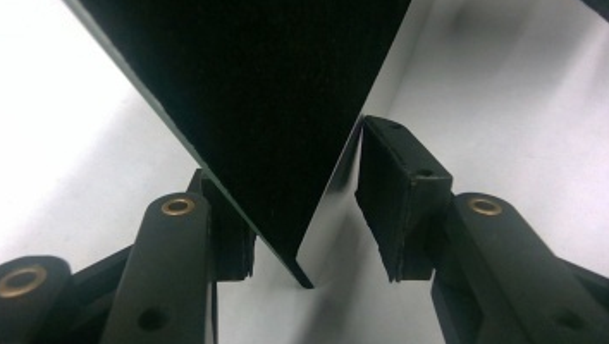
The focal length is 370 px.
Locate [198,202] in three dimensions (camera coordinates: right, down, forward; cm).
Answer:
(-2.1, 0.6, 7.4)

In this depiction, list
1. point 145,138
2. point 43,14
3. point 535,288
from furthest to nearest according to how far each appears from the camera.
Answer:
point 43,14 > point 145,138 > point 535,288

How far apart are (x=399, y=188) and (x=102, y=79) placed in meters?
0.13

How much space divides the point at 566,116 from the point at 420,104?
4.8 centimetres

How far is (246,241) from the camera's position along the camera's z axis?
83mm

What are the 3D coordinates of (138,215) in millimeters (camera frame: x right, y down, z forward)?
(-55, 15, 121)

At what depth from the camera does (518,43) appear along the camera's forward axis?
145mm

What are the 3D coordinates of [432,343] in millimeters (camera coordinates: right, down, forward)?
(34, 45, 100)

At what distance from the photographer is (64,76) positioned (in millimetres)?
152

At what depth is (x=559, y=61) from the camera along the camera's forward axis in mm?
140

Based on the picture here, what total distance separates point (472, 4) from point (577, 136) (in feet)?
0.23

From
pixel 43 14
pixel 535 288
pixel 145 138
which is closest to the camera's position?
pixel 535 288

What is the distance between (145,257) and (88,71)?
0.416 ft

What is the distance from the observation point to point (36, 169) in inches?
5.18

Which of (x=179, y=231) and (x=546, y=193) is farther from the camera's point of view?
(x=546, y=193)

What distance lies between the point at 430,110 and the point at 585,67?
0.06m

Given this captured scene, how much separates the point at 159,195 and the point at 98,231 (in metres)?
0.02

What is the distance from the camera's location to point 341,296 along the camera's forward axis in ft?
0.35

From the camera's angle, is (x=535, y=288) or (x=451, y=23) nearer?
(x=535, y=288)

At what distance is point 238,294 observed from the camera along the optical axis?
0.11 m

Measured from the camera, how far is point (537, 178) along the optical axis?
0.393 feet

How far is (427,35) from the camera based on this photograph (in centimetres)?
15.0

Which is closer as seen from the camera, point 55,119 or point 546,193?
point 546,193
